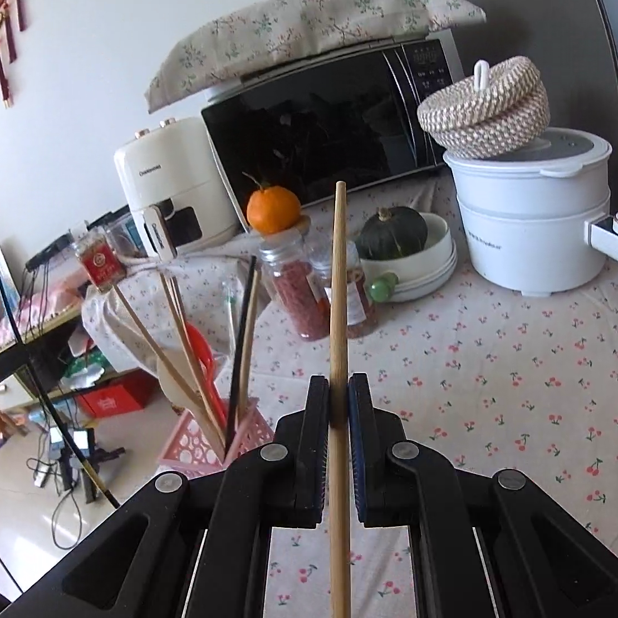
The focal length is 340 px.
### Ignore everything else; how wide is the squash at (395, 234)? No need to be exact.
4 in

### I want to know how far the wooden chopstick at (339, 437) is from the camera. No need to be exact.
4 in

### Estimate the true distance between the microwave at (330, 118) and the white electric pot at (540, 231). No need to be exact.
15 in

### If I'm looking through this camera, how far away is the white electric pot at (540, 231)? No need to be exact.
13 in

